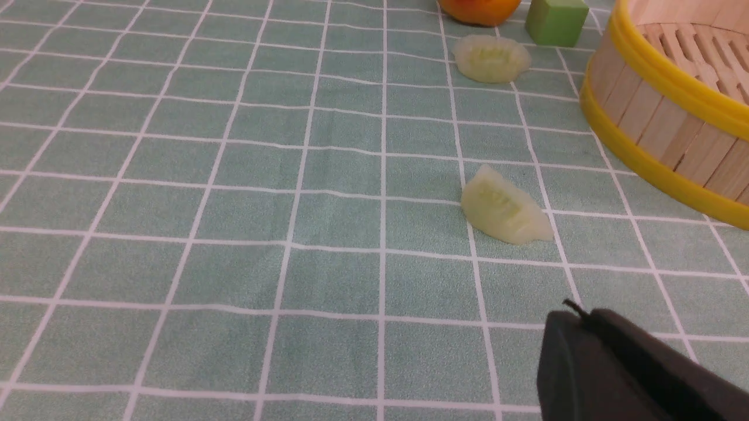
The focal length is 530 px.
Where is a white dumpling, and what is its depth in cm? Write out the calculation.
Pixel: (503, 212)
Endpoints: (466, 185), (543, 240)
Span in pixels = √((543 - 466)² + (240 - 185)²) = 95 px
True span ≈ 5.2 cm
Depth = focal length × true span / span in pixels = 530 × 5.2 / 95 = 29.0 cm
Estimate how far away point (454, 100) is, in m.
0.377
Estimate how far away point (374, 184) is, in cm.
30.5
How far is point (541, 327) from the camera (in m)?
0.249
